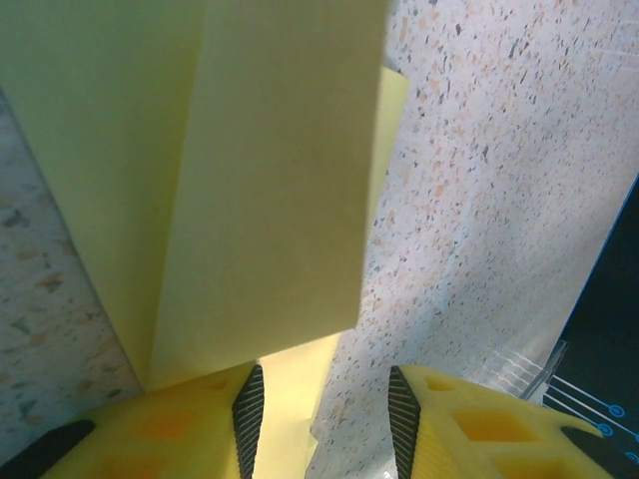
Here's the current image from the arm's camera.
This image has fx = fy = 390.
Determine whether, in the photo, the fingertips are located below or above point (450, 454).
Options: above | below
above
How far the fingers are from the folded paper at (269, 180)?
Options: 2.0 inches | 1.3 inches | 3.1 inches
2.0 inches
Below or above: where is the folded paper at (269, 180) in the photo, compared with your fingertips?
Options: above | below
above
